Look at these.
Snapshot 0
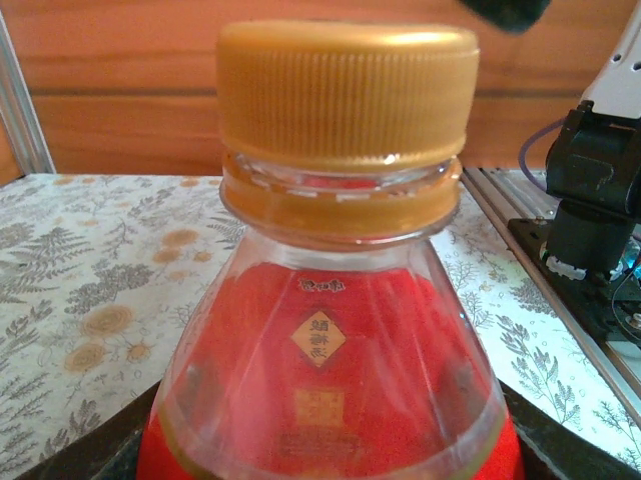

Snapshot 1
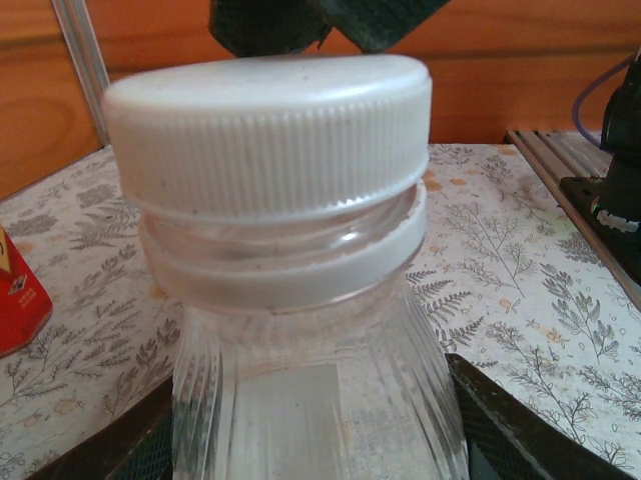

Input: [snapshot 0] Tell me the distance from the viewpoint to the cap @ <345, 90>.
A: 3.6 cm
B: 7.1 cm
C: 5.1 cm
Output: C
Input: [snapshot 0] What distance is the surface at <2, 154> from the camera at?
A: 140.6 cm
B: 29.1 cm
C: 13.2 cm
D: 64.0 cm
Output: D
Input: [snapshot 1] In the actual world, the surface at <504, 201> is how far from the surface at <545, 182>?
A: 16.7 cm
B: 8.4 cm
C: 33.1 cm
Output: B
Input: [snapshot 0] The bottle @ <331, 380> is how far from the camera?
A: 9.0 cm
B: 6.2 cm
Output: B
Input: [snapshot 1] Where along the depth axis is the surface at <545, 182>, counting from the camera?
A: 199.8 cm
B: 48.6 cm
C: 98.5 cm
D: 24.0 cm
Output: B
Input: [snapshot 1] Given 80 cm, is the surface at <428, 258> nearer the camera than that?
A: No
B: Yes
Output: B
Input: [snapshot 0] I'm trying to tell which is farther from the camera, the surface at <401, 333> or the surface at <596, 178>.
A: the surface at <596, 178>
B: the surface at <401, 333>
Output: A
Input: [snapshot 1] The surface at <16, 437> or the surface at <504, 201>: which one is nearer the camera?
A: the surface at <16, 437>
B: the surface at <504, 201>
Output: A
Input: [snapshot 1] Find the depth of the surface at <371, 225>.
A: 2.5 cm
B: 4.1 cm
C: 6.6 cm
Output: C
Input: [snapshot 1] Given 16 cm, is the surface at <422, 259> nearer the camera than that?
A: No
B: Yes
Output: A
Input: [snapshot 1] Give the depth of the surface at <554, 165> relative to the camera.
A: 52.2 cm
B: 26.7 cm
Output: A
